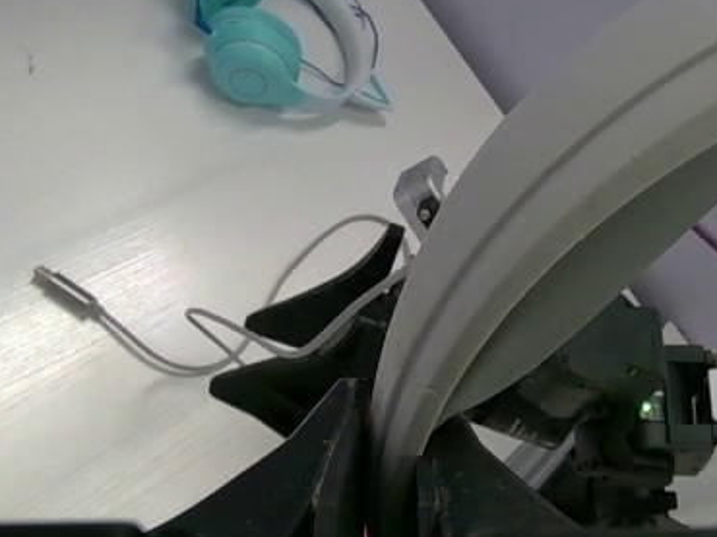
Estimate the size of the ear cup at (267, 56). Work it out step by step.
True span ≈ 8.3 cm
Edges: (206, 56), (301, 56)
Span in the image = 301 − 206 = 95 px
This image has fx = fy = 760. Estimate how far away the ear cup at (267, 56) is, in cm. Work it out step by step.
Depth = focal length × true span / span in the image = 760 × 8.3 / 95 = 66.4 cm
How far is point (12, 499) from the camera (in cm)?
49.8
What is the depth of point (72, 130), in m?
0.616
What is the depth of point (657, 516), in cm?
46.1
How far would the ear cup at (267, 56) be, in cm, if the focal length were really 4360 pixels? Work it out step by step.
Depth = focal length × true span / span in the image = 4360 × 8.3 / 95 = 380.9 cm
